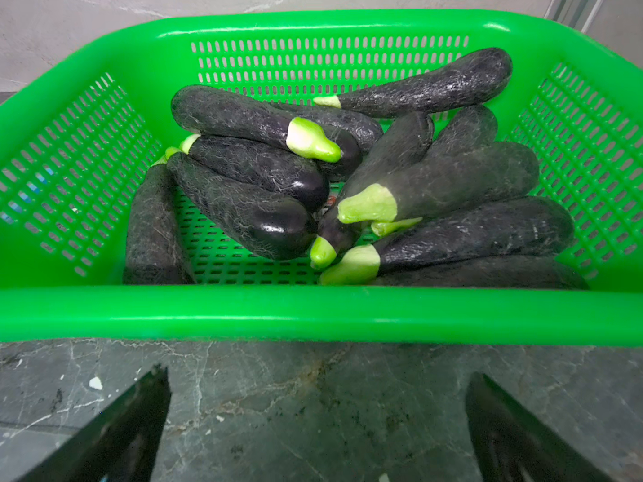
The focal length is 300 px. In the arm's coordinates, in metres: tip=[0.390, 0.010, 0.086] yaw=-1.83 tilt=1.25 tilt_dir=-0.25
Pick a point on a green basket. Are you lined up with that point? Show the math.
Green basket: at (325, 316)
Spot straight below the gripper: (324, 439)
Gap right in the image ≈ 0.002 m
Gap up in the image ≈ 0.011 m
Image right, in the arm's axes = (cos(yaw), sin(yaw)) = (cos(-1.83), sin(-1.83)) = (-0.256, -0.967)
Image up, in the arm's axes = (-sin(yaw), cos(yaw)) = (0.967, -0.256)
Move = gap right × image right + gap up × image up = 0.002 × (-0.256, -0.967) + 0.011 × (0.967, -0.256) = (0.010, -0.005) m
Target = tip + move = (0.390, 0.010) + (0.010, -0.005) = (0.400, 0.005) m
Length of the move = √(0.010² + (-0.005)²) = 0.011 m
Lined up (within 0.02 m)? 0.011 < 0.02, so yes
